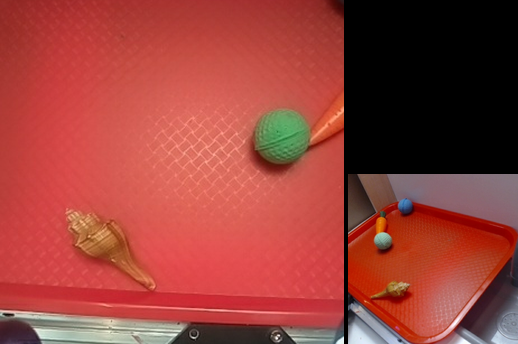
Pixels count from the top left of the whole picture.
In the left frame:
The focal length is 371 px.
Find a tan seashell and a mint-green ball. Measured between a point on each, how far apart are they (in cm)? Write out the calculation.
Tan seashell: pixel (109, 249), depth ≈ 28.1 cm
Mint-green ball: pixel (281, 137), depth ≈ 27.3 cm
Offset across the image ≈ 15.4 cm
Depth offset = 28.1 - 27.3 = 0.8 cm
Straight-line distance = √(offset across the image² + depth offset²) = √(15.4² + 0.8²) = 15.4 cm
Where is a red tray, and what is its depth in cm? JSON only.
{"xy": [176, 4], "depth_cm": 31.1}
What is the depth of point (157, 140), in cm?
30.1
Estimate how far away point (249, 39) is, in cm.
30.6
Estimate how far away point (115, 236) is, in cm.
28.0
